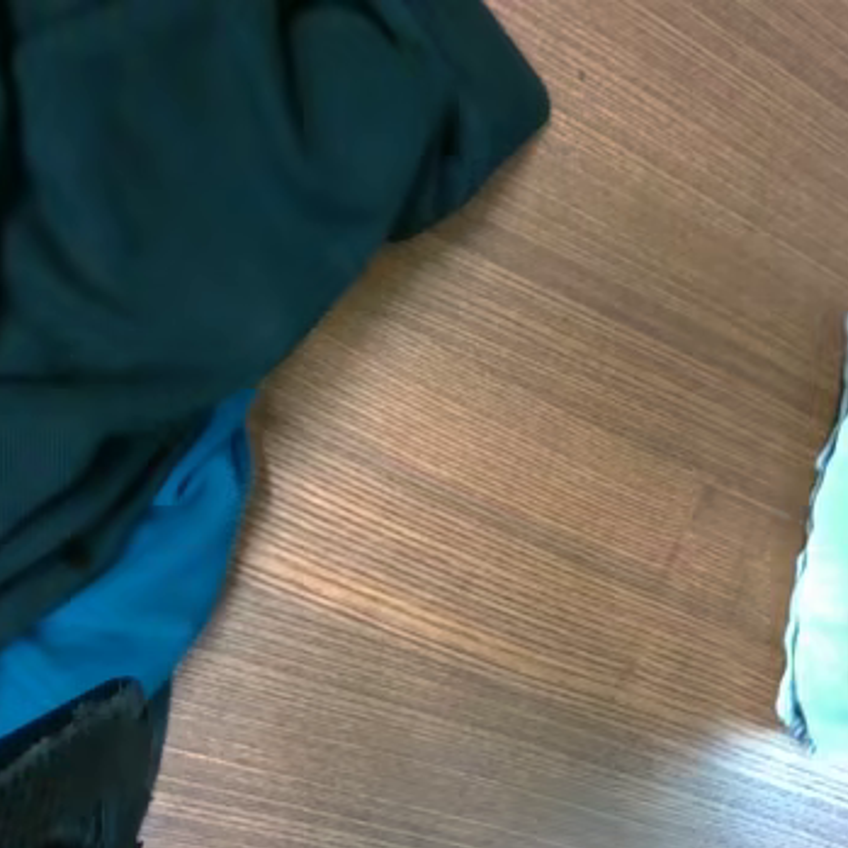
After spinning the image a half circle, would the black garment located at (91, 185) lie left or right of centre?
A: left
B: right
B
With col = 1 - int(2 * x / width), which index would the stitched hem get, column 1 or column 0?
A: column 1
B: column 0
B
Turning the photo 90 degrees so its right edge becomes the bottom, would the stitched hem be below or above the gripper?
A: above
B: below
B
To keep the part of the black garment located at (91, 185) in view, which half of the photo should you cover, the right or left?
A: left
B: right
B
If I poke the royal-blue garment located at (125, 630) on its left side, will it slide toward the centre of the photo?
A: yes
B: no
A
